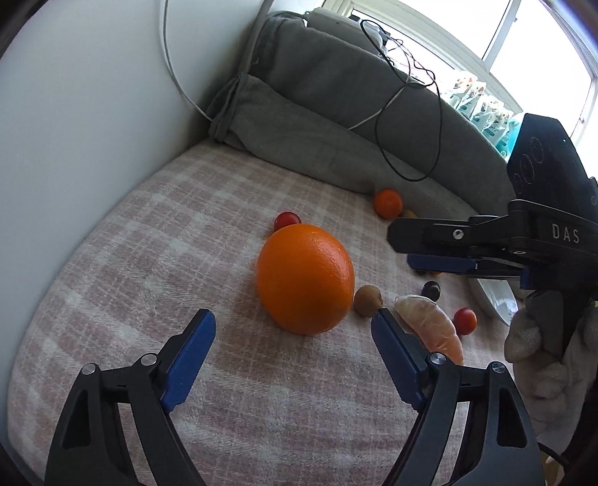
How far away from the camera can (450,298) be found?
0.859 feet

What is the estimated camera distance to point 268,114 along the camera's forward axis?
279 millimetres

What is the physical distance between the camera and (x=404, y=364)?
72 mm

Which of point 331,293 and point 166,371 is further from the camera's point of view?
point 331,293

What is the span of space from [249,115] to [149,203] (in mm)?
174

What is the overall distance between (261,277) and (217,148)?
220 millimetres

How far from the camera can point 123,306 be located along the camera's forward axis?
11.5 cm

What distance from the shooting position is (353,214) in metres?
0.289

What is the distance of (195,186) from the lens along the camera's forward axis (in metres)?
0.216

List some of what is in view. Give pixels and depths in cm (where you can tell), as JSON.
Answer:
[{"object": "big orange", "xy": [306, 278], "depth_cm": 12.7}, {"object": "wrapped orange segment", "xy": [432, 326], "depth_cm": 19.0}, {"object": "plate", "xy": [492, 300]}, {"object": "red cherry tomato", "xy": [287, 221]}, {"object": "checked cloth", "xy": [147, 269], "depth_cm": 13.9}, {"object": "small brown fruit", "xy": [367, 300], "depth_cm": 18.1}]

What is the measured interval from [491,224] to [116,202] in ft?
0.918

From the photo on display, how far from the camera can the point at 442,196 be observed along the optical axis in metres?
0.327

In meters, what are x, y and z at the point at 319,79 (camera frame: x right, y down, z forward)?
(0.031, -0.239, 0.282)

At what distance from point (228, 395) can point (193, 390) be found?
0.020 m

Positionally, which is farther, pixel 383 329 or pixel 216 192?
pixel 216 192

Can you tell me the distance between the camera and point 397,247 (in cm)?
12.0

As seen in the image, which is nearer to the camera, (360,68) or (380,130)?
(360,68)

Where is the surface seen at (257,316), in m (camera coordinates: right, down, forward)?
(-0.028, 0.050, 0.152)
